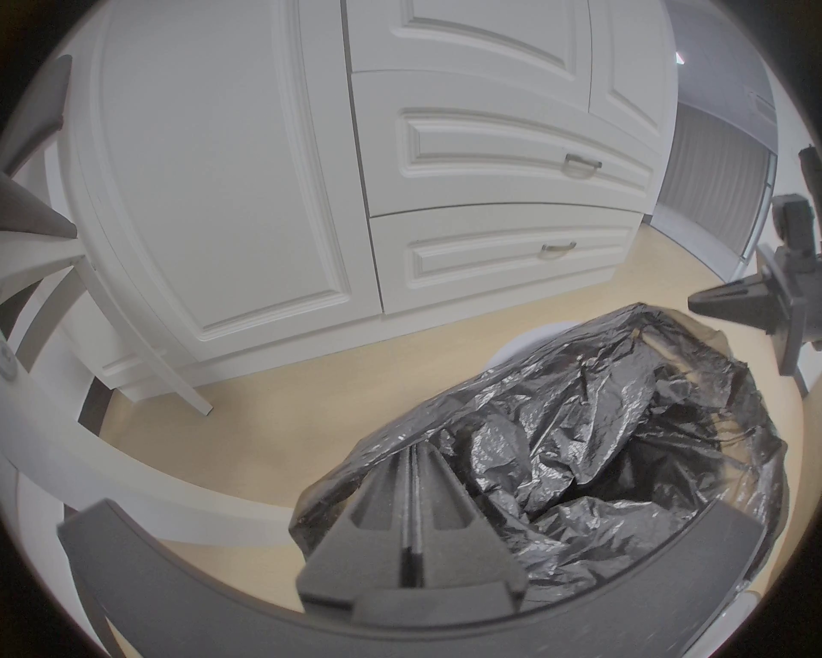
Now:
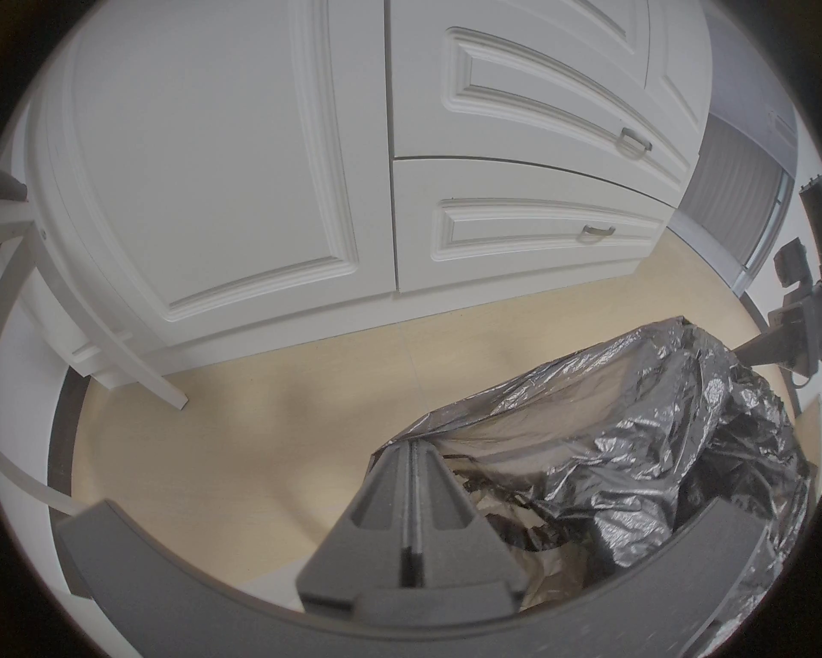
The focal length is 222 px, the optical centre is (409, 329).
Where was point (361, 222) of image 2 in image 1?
[351, 264]
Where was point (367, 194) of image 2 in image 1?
[353, 244]
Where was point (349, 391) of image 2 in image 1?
[348, 395]
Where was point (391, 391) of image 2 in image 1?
[382, 394]
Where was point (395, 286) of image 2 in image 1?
[381, 310]
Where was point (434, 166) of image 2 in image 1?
[401, 219]
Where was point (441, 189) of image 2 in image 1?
[408, 235]
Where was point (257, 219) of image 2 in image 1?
[274, 265]
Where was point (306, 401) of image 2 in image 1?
[313, 404]
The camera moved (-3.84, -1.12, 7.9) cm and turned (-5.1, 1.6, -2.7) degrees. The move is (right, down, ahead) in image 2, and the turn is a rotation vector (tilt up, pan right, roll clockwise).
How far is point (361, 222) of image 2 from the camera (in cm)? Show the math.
Match in image 1: (351, 264)
Lens distortion: too large to triangulate
Depth by eye ≈ 22.9 cm
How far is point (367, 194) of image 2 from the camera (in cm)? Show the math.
Match in image 1: (353, 244)
Lens distortion: too large to triangulate
Depth by eye ≈ 20.6 cm
